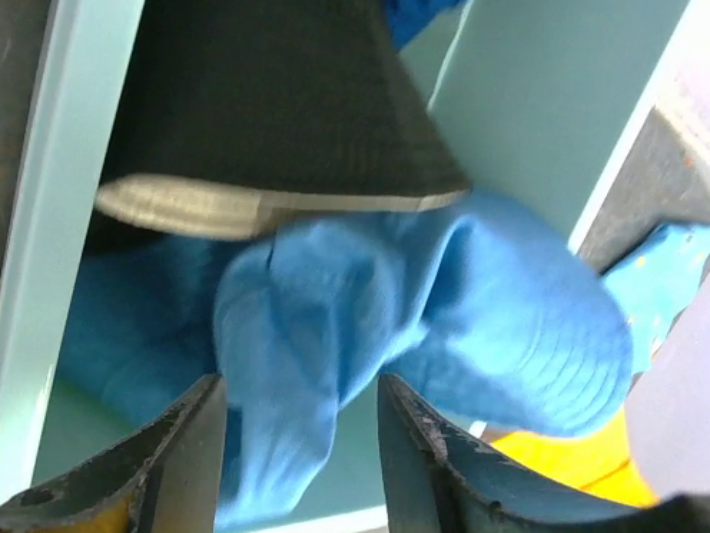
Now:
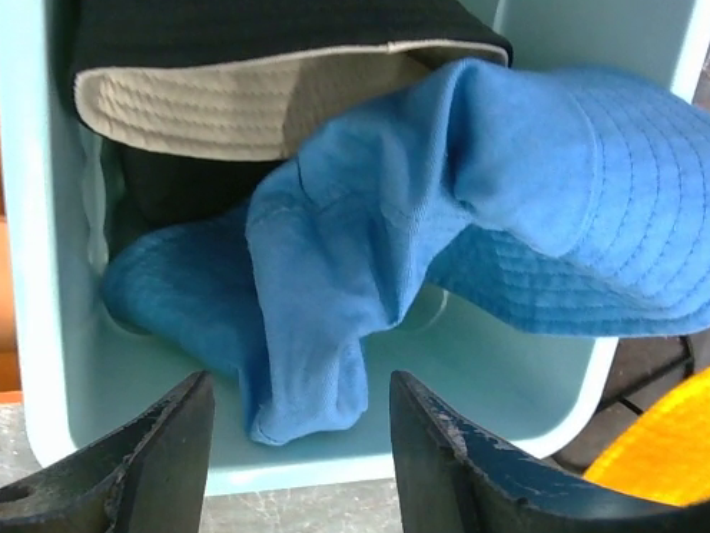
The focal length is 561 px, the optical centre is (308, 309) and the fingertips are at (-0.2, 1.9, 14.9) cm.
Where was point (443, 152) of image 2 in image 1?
[429, 289]
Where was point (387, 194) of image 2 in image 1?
[371, 312]
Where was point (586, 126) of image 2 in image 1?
[537, 288]
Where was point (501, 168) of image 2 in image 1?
[476, 313]
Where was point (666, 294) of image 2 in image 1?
[556, 416]
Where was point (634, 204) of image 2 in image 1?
[557, 354]
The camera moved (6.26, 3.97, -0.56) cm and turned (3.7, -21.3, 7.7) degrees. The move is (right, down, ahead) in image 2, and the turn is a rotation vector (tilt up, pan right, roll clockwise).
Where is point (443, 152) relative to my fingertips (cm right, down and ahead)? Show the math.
Same point in image 1: (429, 289)
Lens distortion: small
Corrected for the turn = (429, 289) rotated by (-3.7, 21.3, -7.7) degrees = (676, 291)
Parallax in x = 676 - 443 = 233 px
Pixels from centre = 676 - 308 = 368 px
Depth = (focal length * move right - pixels from centre * move ahead) / parallax = (561 * 6.26 - 368 * (-0.56)) / 233 = (3511.86 - (-206.08)) / 233 = 3717.94 / 233 = 16.0 cm
Right of the camera = (x - centre x) * depth / focal length = (443 - 308) * 16.0 / 561 = 3.9 cm
Down from the camera = (y - centre y) * depth / focal length = (152 - 309) * 16.0 / 561 = -4.5 cm
From the fingertips = (right, down, depth) - fingertips = (3.9, -4.5, 16.0) - (-0.2, 1.9, 14.9) = (4.1, -6.4, 1.1) cm
Would closing now pinch that exact spot? no
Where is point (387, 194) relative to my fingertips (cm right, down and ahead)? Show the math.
Same point in image 1: (371, 312)
Lens distortion: small
Corrected for the turn = (371, 312) rotated by (-3.7, 21.3, -7.7) degrees = (605, 326)
Parallax in x = 605 - 387 = 218 px
Pixels from centre = 605 - 308 = 297 px
Depth = (focal length * move right - pixels from centre * move ahead) / parallax = (561 * 6.26 - 297 * (-0.56)) / 218 = (3511.86 - (-166.32)) / 218 = 3678.18 / 218 = 16.9 cm
Right of the camera = (x - centre x) * depth / focal length = (387 - 308) * 16.9 / 561 = 2.4 cm
Down from the camera = (y - centre y) * depth / focal length = (194 - 309) * 16.9 / 561 = -3.5 cm
From the fingertips = (right, down, depth) - fingertips = (2.4, -3.5, 16.9) - (-0.2, 1.9, 14.9) = (2.6, -5.4, 2.0) cm
Would closing now pinch that exact spot? no
